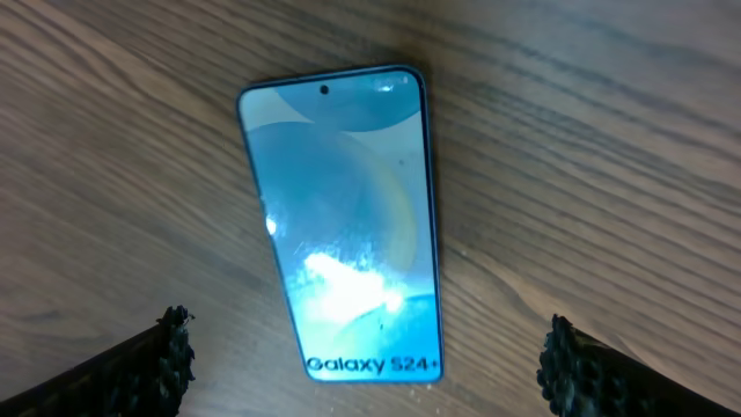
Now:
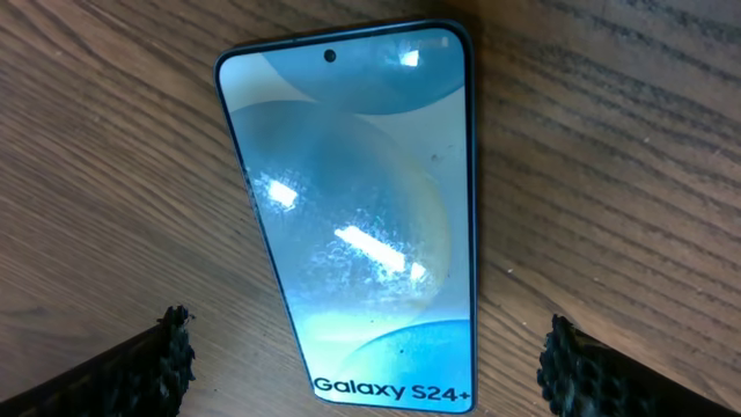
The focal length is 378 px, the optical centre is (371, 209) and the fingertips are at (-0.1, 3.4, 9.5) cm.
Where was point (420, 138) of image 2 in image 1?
[391, 148]
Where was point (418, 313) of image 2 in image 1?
[394, 291]
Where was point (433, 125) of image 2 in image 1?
[400, 139]
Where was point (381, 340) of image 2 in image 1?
[364, 317]
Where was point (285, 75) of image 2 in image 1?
[290, 103]
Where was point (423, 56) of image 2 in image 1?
[391, 89]
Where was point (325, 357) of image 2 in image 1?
[318, 337]
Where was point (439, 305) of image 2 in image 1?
[409, 283]
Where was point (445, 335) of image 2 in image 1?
[415, 309]
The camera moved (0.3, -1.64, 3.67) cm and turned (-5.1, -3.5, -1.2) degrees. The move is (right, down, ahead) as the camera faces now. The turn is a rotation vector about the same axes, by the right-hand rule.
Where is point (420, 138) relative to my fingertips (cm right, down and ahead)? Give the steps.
Match in image 1: (391, 148)
Lens distortion: small
Corrected for the turn = (391, 148) rotated by (5.1, 3.5, 1.2) degrees = (417, 113)
Shift in y = 113 - 138 = -25 px
Pixels from centre = 113 - 209 = -96 px
Depth = (focal length * move down - pixels from centre * move ahead) / shift = (378 * (-1.64) - (-96) * 3.67) / (-25) = (-619.92 - (-352.32)) / (-25) = -267.6 / (-25) = 10.7 cm
Right of the camera = (x - centre x) * depth / focal length = (420 - 371) * 10.7 / 378 = 1.4 cm
Down from the camera = (y - centre y) * depth / focal length = (138 - 209) * 10.7 / 378 = -2.0 cm
From the fingertips = (right, down, depth) - fingertips = (1.4, -2.0, 10.7) - (-0.1, 3.4, 9.5) = (1.5, -5.4, 1.2) cm
Between the fingers? no
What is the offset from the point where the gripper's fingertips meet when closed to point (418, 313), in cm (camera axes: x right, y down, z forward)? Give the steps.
Match in image 1: (394, 291)
Lens distortion: small
Corrected for the turn = (394, 291) rotated by (5.1, 3.5, 1.2) degrees = (415, 257)
Shift in y = 257 - 313 = -56 px
Pixels from centre = 257 - 209 = 48 px
Depth = (focal length * move down - pixels from centre * move ahead) / shift = (378 * (-1.64) - 48 * 3.67) / (-56) = (-619.92 - 176.16) / (-56) = -796.08 / (-56) = 14.2 cm
Right of the camera = (x - centre x) * depth / focal length = (418 - 371) * 14.2 / 378 = 1.8 cm
Down from the camera = (y - centre y) * depth / focal length = (313 - 209) * 14.2 / 378 = 3.9 cm
From the fingertips = (right, down, depth) - fingertips = (1.8, 3.9, 14.2) - (-0.1, 3.4, 9.5) = (1.9, 0.5, 4.7) cm
Between the fingers? no
